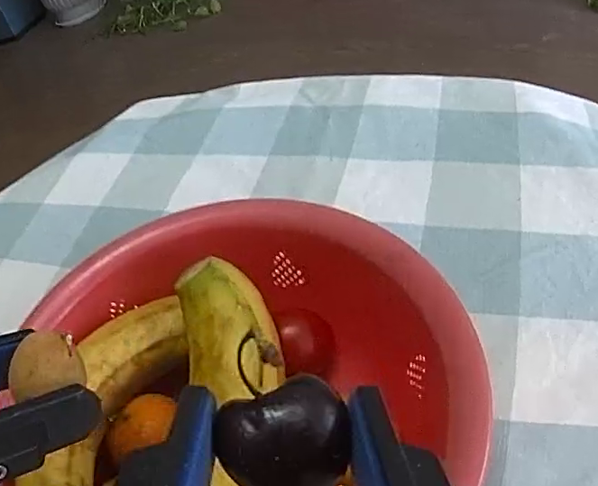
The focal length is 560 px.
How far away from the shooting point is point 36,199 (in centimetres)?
37.1

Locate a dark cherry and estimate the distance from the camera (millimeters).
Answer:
[281, 438], 104 millimeters

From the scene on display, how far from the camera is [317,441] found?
10.4cm

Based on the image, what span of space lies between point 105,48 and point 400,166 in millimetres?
1727

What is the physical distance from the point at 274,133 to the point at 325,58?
43.52 inches

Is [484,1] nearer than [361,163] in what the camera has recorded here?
No

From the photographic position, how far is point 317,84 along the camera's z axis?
15.63 inches

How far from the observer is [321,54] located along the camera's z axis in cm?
140.0

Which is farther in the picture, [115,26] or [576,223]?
[115,26]

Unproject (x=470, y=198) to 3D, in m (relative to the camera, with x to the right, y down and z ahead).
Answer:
(0.094, -0.024, 0.293)

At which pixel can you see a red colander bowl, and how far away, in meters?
[445, 348], 0.177 meters

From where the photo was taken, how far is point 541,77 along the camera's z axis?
46.10 inches

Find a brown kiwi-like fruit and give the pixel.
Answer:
[42, 362]

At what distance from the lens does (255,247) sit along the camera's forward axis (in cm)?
24.1

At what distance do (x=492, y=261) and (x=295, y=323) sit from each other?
104mm

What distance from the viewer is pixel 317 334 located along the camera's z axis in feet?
0.758

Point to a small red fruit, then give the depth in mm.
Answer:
[303,341], 228 mm

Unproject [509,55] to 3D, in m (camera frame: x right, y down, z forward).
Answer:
(0.522, -0.466, 1.249)

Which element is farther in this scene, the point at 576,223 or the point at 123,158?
the point at 123,158

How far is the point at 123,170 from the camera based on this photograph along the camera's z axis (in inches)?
14.66

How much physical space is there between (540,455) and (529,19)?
1.454 m
